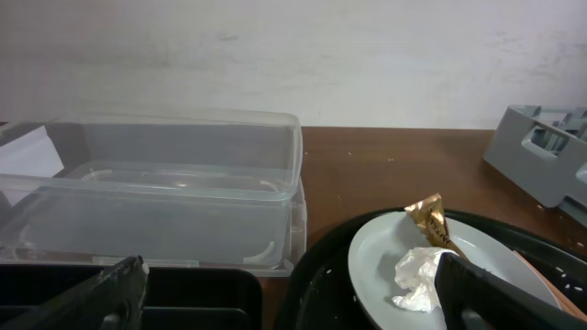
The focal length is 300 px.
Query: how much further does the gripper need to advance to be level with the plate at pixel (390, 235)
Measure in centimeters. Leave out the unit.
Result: 20.4
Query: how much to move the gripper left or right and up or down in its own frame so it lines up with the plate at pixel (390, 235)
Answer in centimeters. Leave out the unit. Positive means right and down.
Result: (11.2, 15.2)
